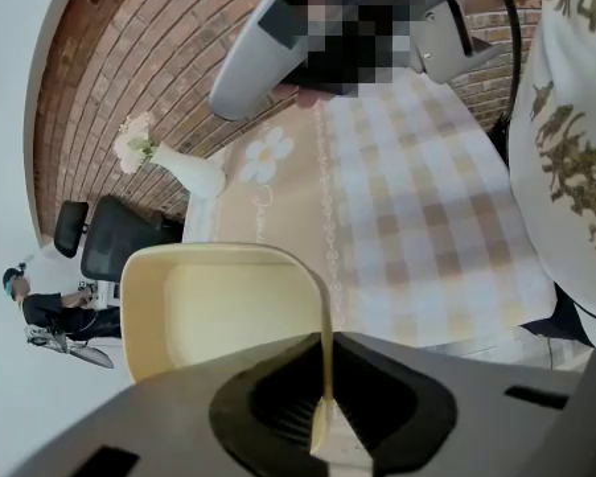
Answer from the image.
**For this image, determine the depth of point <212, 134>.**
74.0 centimetres.

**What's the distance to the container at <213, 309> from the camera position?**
15.0 centimetres.

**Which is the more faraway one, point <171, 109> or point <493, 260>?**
Point <171, 109>.

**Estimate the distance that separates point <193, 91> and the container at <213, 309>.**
75.2 centimetres.

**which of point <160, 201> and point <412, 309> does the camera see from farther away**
Point <160, 201>.

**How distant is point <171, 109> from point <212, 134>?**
18.6 centimetres.

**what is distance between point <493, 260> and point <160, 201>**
146.8 centimetres.

